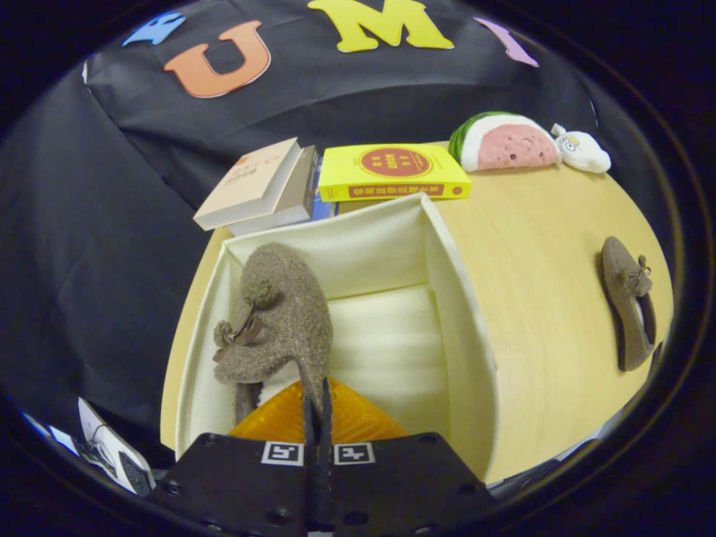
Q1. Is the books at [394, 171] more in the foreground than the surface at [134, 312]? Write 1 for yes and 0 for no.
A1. 1

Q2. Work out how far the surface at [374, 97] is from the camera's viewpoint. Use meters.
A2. 0.515 meters

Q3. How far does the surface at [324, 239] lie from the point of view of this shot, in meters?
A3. 0.194 meters

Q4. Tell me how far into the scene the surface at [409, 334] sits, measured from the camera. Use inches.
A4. 9.6 inches

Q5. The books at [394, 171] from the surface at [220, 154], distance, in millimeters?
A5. 588 millimeters

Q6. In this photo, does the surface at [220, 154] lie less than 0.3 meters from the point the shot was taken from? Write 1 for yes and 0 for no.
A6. 0

